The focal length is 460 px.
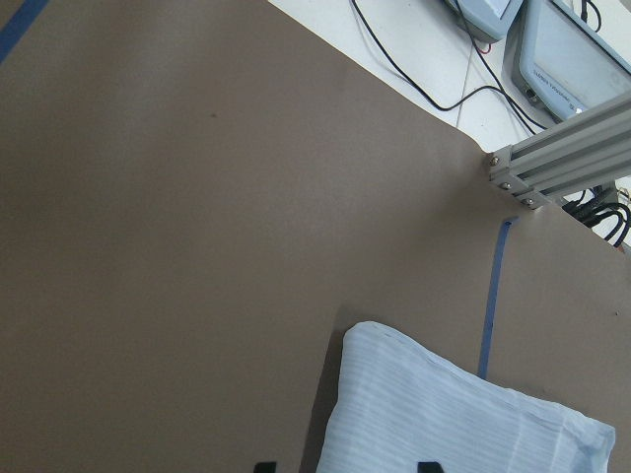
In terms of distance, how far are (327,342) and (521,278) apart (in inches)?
8.61

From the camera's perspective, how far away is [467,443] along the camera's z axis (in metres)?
0.35

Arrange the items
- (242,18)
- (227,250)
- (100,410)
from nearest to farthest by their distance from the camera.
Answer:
(100,410)
(227,250)
(242,18)

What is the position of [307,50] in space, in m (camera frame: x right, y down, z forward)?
(-0.007, -0.150, 0.366)

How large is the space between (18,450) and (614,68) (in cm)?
97.2

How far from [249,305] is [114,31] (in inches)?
7.69

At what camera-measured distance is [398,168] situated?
15.16 inches

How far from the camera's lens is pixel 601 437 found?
16.91 inches

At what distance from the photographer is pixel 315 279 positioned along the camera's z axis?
1.058ft

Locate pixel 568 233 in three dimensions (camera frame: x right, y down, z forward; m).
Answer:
(0.267, -0.007, 0.484)

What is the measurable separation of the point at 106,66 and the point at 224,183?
10.0 cm

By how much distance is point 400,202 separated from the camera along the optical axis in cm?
37.7

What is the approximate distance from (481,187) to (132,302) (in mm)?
321

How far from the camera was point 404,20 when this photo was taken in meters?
0.60

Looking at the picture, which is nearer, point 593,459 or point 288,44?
point 288,44

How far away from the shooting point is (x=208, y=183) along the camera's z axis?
0.30 meters

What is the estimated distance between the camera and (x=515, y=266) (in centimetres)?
42.9

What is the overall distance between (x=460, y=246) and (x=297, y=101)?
18.6cm

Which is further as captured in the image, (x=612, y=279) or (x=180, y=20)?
(x=612, y=279)

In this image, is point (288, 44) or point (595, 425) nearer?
point (288, 44)

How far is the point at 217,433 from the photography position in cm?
26.5

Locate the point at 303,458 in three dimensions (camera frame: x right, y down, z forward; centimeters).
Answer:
(-0.8, 13.8, 28.8)

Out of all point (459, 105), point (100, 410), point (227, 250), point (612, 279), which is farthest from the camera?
point (459, 105)
